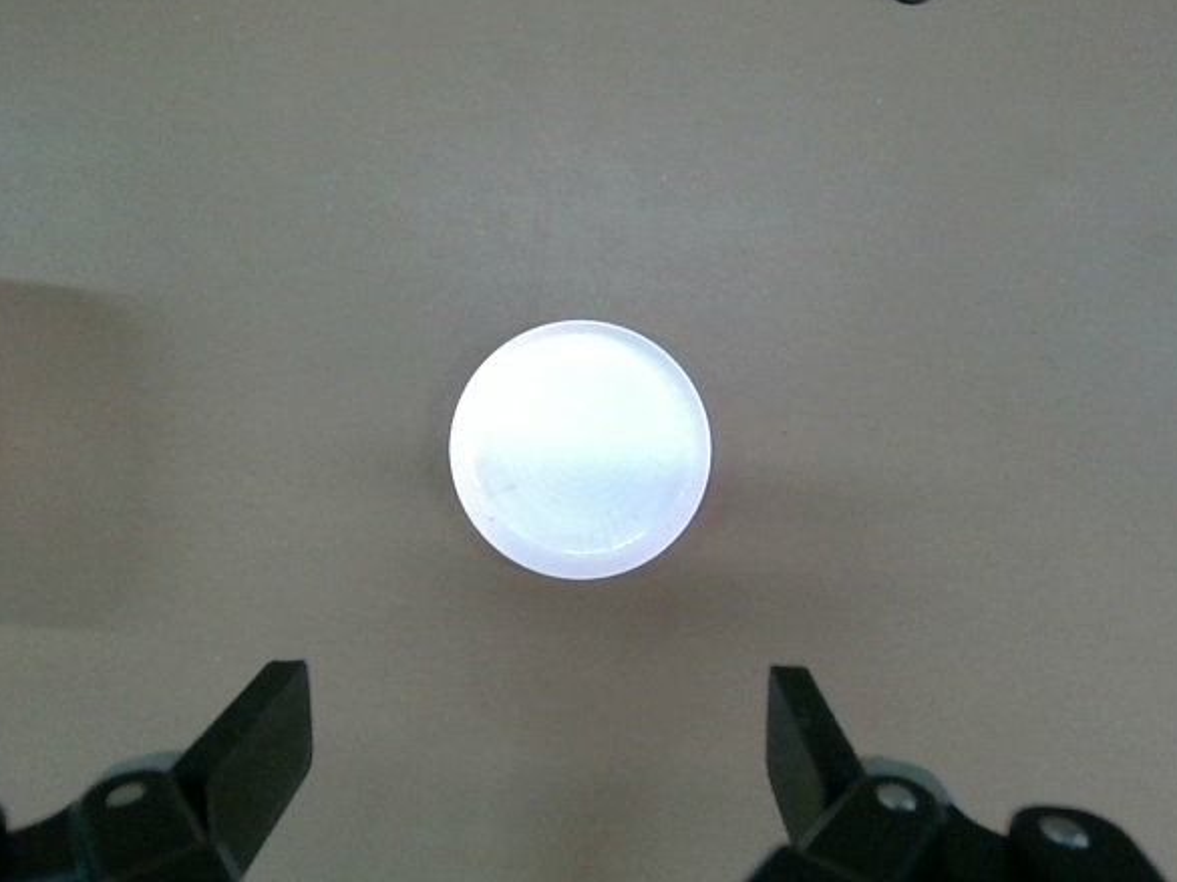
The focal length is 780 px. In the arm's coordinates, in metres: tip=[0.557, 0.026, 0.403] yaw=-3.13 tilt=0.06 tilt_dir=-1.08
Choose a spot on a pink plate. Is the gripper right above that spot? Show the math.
Pink plate: pixel (580, 448)
Going straight down, the gripper lands at: (594, 449)
Error right in the image ≈ -0.010 m
Error up in the image ≈ 0.001 m
Image right, in the arm's axes = (cos(yaw), sin(yaw)) = (cos(-3.13), sin(-3.13)) = (-1.000, -0.012)
Image up, in the arm's axes = (-sin(yaw), cos(yaw)) = (0.012, -1.000)
Move = error right × image right + error up × image up = -0.010 × (-1.000, -0.012) + 0.001 × (0.012, -1.000) = (0.010, -0.001) m
Target = tip + move = (0.557, 0.026) + (0.010, -0.001) = (0.567, 0.025) m
Distance to move = √(0.010² + (-0.001)²) = 0.010 m
Lined up (within 0.02 m)? 0.010 < 0.02, so yes
